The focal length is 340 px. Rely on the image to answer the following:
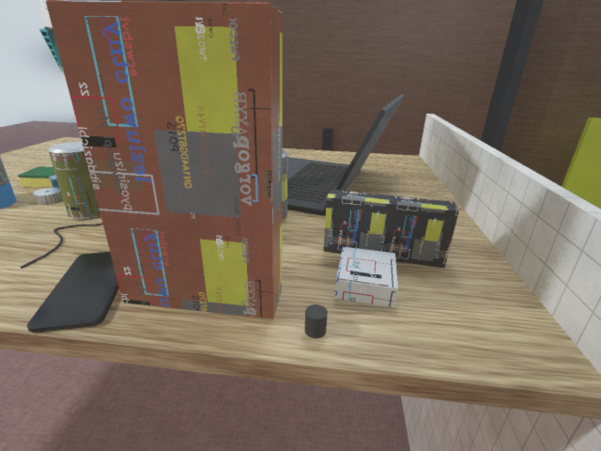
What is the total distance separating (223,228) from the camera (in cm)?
32.8

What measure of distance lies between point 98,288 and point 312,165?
0.595 meters

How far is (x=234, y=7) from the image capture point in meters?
0.245

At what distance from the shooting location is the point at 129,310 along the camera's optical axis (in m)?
0.377

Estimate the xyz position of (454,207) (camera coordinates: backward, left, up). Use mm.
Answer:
(-445, -203, 24)

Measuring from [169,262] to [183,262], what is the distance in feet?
0.052

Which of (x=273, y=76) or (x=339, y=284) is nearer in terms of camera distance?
(x=273, y=76)

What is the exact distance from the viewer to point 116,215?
337mm

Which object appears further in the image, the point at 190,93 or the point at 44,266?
the point at 44,266

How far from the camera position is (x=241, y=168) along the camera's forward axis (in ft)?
0.980

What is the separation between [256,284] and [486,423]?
44.5cm

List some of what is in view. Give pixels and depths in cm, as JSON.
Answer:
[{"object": "box", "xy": [182, 146], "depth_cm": 29.7}, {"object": "gear", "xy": [47, 195], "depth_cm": 63.0}]

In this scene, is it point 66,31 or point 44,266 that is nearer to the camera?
point 66,31

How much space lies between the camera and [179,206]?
1.060 feet

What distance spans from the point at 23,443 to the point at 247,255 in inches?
42.01

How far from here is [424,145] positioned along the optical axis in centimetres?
100.5

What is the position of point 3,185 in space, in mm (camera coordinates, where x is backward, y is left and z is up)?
(-612, 541, 73)

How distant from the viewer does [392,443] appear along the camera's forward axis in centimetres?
94.1
